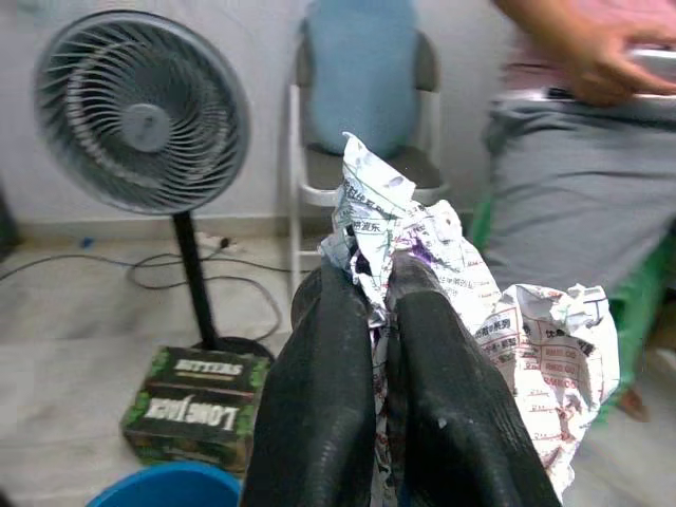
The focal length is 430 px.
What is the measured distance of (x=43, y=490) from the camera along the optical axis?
2.636 ft

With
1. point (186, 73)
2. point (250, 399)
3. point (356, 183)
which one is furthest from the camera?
point (250, 399)

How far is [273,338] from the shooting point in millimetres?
1104

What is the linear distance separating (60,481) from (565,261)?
96.4cm

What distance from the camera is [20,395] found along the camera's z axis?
0.935 meters

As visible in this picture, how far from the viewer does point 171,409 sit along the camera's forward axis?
789 millimetres

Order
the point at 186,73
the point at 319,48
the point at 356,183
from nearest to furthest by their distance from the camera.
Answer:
1. the point at 356,183
2. the point at 186,73
3. the point at 319,48

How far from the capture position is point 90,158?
562mm

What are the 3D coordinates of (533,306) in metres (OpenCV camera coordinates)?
(0.046, 0.013, 0.100)

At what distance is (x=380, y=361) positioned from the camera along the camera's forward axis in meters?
0.074

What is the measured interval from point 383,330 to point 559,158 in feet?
1.910

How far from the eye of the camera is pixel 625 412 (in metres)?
0.960

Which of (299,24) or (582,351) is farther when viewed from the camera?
(299,24)

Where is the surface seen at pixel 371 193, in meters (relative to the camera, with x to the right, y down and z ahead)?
(0.006, -0.010, 0.080)

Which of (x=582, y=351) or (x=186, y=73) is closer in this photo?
(x=582, y=351)

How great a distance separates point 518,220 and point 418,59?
0.751m

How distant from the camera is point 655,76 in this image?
1.665 feet

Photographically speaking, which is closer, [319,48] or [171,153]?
[171,153]

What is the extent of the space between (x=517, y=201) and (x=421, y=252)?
53.2 cm

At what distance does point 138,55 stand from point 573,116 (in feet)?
1.867

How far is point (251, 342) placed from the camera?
41.49 inches

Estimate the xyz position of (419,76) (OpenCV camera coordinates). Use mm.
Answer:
(225, -472, 1157)

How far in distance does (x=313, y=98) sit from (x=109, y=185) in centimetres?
70.2
